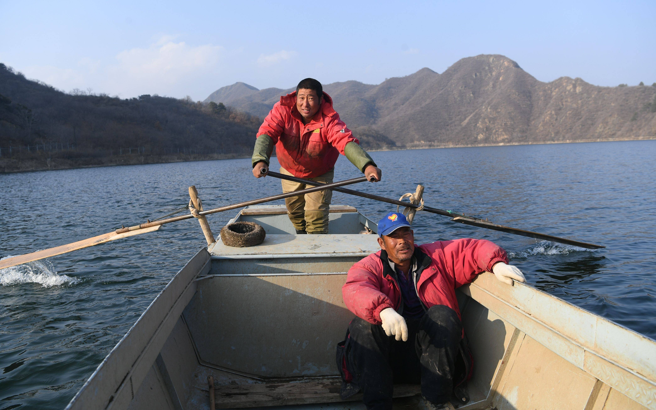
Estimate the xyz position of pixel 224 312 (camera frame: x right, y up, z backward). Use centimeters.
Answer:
(-101, -105, -381)

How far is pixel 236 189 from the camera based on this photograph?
29.3 m

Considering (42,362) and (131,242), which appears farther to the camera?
(131,242)

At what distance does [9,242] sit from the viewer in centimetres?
1247

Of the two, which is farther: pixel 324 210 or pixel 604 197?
pixel 604 197

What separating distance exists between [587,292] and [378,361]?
23.9ft

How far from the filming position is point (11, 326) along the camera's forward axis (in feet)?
22.0

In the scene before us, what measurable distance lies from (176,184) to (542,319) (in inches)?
1340

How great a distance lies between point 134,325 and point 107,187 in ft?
111

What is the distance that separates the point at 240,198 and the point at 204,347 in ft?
68.9

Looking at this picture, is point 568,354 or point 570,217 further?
point 570,217

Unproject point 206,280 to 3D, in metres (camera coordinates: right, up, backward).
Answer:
(-1.18, -0.74, -3.77)

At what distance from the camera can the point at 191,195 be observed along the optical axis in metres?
5.36

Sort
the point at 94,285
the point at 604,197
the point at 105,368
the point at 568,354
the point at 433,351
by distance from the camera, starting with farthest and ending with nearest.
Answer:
the point at 604,197
the point at 94,285
the point at 433,351
the point at 568,354
the point at 105,368

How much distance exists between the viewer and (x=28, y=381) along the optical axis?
16.9 feet

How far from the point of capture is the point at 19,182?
3469cm

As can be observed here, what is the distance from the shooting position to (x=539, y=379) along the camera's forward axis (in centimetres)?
275

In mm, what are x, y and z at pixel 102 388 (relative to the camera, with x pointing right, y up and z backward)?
(-1042, -845, -1792)

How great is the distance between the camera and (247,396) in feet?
10.7

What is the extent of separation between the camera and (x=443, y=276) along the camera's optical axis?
3.35 meters

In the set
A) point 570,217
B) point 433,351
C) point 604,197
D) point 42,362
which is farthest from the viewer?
point 604,197

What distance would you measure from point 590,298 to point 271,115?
7.36 meters

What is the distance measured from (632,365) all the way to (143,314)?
9.05 feet
